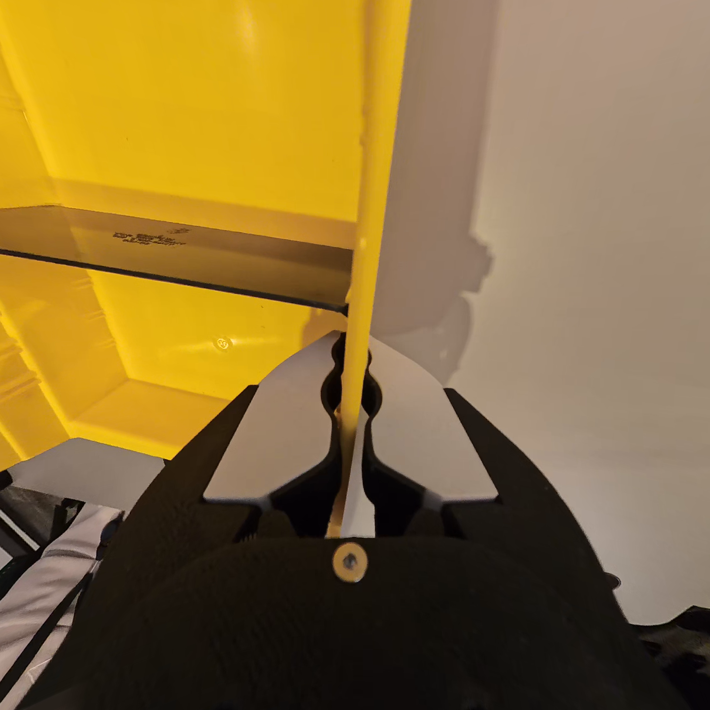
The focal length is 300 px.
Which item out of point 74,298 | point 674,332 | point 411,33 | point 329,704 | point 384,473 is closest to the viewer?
point 329,704

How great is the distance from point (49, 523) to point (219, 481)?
3.375 m

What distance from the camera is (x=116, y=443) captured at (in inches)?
7.95

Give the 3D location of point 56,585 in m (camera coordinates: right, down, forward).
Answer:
(-0.387, 0.298, 0.386)

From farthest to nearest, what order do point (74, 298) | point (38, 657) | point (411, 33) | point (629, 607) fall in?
point (38, 657)
point (629, 607)
point (74, 298)
point (411, 33)

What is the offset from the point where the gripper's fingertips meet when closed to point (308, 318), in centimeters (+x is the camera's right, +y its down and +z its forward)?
(-2.7, -1.5, 3.2)

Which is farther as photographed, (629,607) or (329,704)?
(629,607)

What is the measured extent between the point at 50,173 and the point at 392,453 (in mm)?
227

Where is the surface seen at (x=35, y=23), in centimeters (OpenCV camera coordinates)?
(-13.8, -14.3, 12.9)

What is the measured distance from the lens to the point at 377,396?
0.094 metres

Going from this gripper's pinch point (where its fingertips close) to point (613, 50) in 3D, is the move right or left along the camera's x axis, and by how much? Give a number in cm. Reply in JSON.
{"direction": "right", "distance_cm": 9.3}

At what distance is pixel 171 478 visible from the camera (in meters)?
0.068

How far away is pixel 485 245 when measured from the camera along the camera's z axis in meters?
0.146

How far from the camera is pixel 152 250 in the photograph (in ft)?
0.419

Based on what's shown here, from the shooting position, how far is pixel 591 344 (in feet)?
0.527

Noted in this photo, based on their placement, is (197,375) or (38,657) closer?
(197,375)

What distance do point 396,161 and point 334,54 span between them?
0.044 metres

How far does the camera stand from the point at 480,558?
0.166ft

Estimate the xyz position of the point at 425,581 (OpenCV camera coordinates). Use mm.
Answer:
(11, 36, 48)

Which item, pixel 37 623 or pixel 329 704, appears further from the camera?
pixel 37 623

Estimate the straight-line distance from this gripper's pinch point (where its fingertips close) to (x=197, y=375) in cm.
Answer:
13.7

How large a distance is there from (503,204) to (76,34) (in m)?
0.199

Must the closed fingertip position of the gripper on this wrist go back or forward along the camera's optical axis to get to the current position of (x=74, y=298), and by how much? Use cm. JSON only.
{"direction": "forward", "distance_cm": 4.2}

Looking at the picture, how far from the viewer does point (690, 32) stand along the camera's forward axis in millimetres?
100

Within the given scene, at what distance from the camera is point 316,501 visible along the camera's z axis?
72mm

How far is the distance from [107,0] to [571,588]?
238mm

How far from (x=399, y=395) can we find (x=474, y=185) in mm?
105
